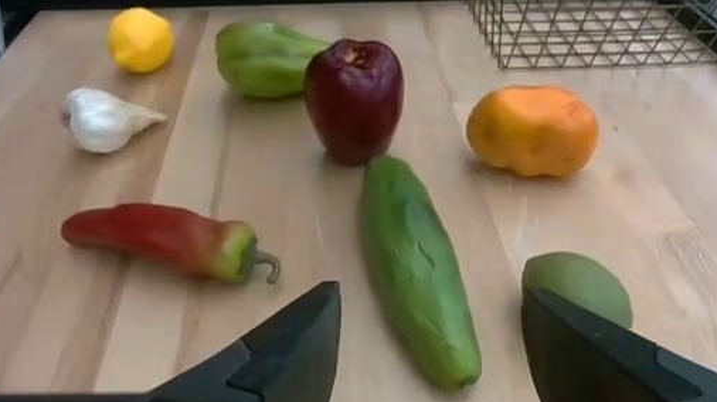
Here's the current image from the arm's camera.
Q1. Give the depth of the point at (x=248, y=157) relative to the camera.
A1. Relative to the camera, the point at (x=248, y=157) sits at a depth of 36.0 centimetres.

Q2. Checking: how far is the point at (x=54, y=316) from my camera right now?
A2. Seen from the camera, the point at (x=54, y=316) lies at a depth of 26.7 centimetres.

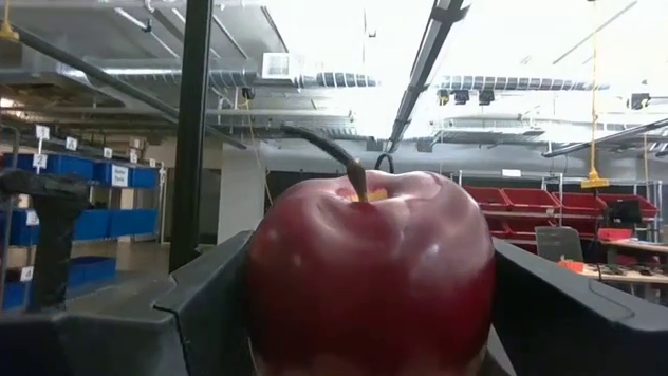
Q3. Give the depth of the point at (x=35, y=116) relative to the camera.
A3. Relative to the camera, the point at (x=35, y=116) sits at a depth of 494.0 centimetres.

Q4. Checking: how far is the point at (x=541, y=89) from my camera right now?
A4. Seen from the camera, the point at (x=541, y=89) lies at a depth of 389.5 centimetres.

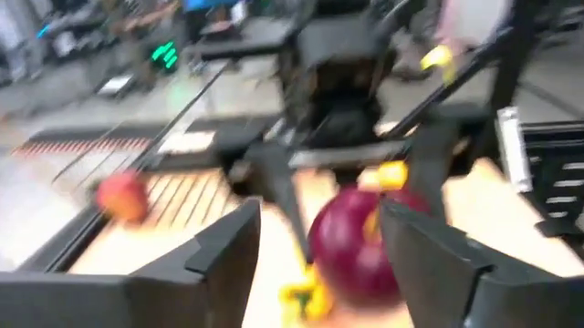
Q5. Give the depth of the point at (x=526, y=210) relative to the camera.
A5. Relative to the camera, the point at (x=526, y=210) sits at a depth of 45.9 centimetres.

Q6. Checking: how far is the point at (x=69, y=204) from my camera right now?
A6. Seen from the camera, the point at (x=69, y=204) lies at a depth of 209.4 centimetres.

